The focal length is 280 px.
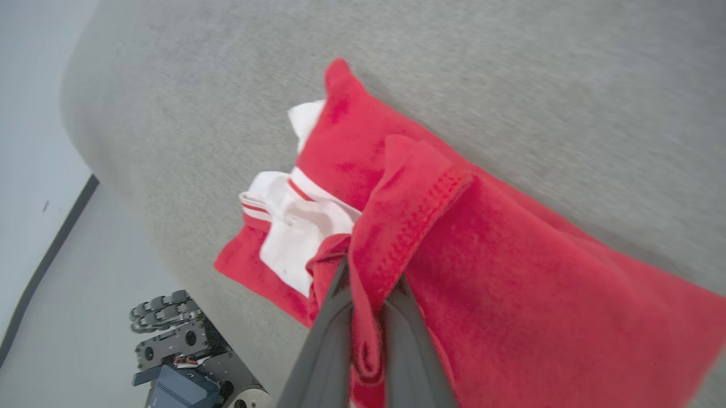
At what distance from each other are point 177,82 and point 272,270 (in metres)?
0.210

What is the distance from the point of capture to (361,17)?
0.649ft

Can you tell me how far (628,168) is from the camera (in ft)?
0.450

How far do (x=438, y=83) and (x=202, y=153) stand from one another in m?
0.198

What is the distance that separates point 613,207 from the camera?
0.448ft

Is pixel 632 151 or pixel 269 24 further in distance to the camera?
pixel 269 24

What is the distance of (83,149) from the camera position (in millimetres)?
324

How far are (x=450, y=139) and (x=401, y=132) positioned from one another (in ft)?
0.099

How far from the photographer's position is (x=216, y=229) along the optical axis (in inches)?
8.99

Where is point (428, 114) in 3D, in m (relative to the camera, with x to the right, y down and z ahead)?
(0.040, -0.052, 0.171)

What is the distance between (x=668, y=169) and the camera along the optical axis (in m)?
0.132

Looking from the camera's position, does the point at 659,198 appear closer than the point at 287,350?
Yes

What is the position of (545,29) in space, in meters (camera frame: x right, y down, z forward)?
(0.106, -0.099, 0.160)

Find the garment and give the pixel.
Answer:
[511,255]

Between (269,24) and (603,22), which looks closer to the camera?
(603,22)

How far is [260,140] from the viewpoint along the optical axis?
0.215m

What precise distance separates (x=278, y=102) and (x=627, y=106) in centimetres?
21.4

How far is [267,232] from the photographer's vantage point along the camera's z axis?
183 millimetres
